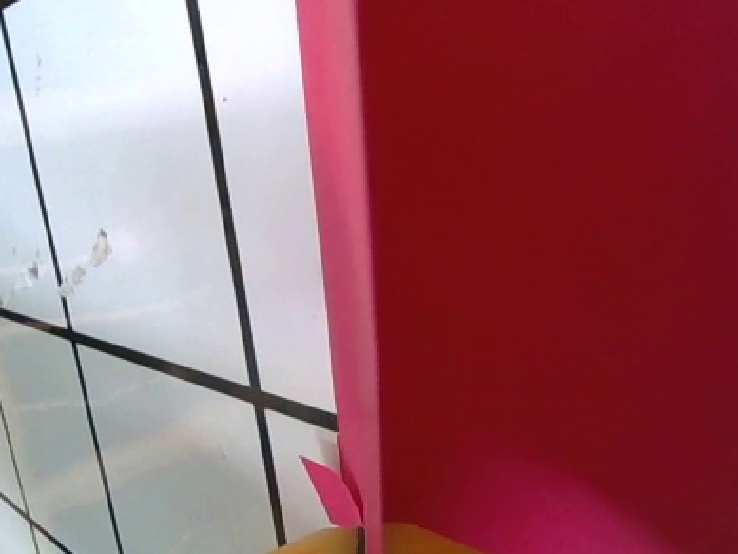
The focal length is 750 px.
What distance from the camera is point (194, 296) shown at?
173 mm

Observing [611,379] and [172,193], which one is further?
[172,193]

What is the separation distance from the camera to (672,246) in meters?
0.087

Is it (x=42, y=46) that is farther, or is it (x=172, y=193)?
(x=42, y=46)

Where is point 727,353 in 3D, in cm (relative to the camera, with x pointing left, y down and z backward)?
(-4.1, 0.9, -8.7)

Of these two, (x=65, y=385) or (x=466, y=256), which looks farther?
(x=65, y=385)

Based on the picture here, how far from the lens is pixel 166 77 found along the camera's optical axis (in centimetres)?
15.8

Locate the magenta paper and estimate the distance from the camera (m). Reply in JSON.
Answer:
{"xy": [600, 261], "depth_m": 0.092}

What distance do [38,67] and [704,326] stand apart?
0.184 metres

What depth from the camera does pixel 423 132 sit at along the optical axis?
3.87 inches

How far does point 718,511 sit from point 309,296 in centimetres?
7.8

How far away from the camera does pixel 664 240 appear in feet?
0.285

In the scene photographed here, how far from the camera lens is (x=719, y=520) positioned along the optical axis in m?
0.093

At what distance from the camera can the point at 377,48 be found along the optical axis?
3.85 inches

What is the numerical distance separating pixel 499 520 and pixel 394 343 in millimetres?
30

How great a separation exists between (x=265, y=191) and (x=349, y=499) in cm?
6.2

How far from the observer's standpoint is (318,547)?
3.22 inches

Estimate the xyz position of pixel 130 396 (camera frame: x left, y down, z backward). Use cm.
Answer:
(6.9, 3.4, -21.3)
